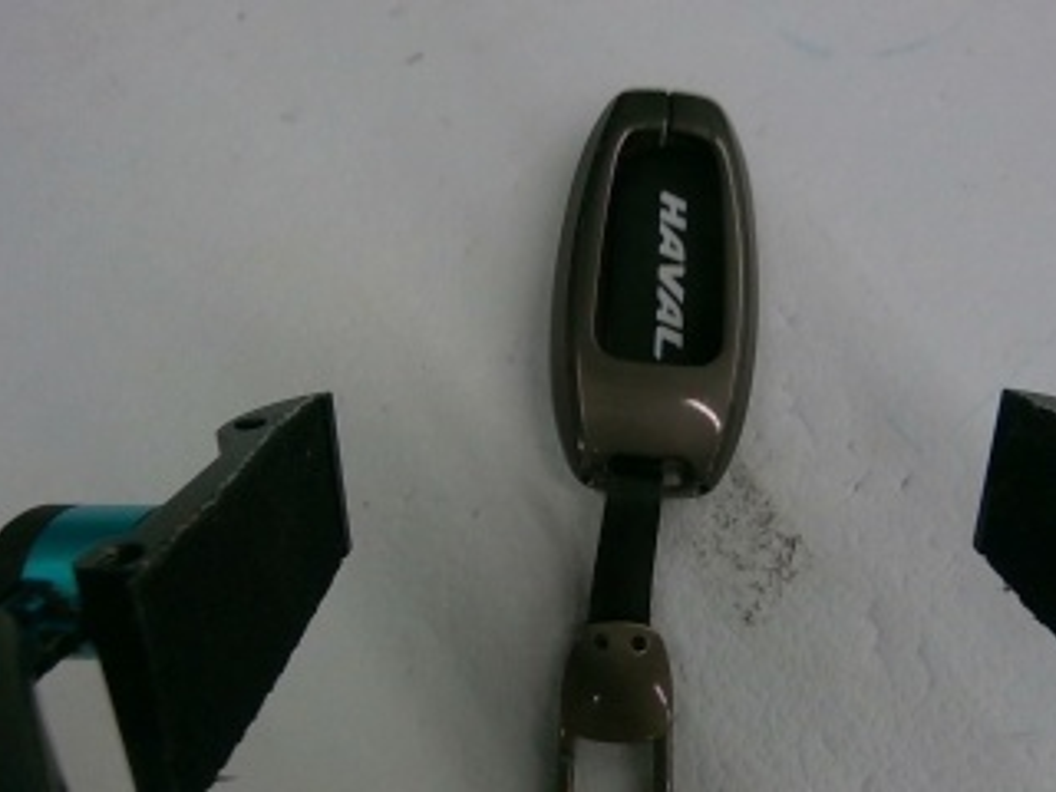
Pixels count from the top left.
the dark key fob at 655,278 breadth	39 mm
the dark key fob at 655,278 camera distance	144 mm
